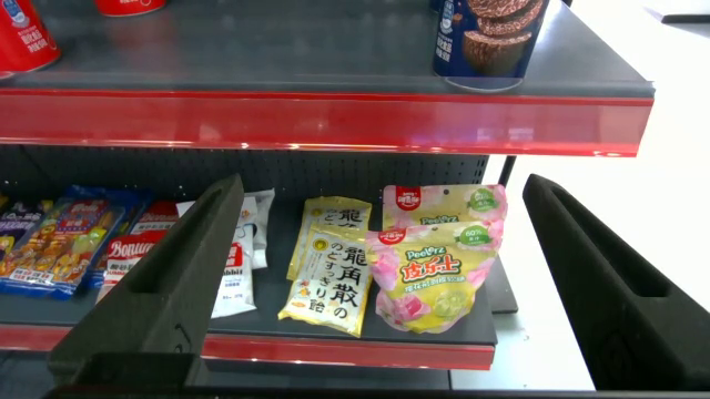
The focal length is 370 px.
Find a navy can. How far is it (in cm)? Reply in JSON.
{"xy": [489, 28], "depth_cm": 21.7}
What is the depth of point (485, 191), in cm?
51.0
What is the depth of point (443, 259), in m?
0.49
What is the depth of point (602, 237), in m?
0.10
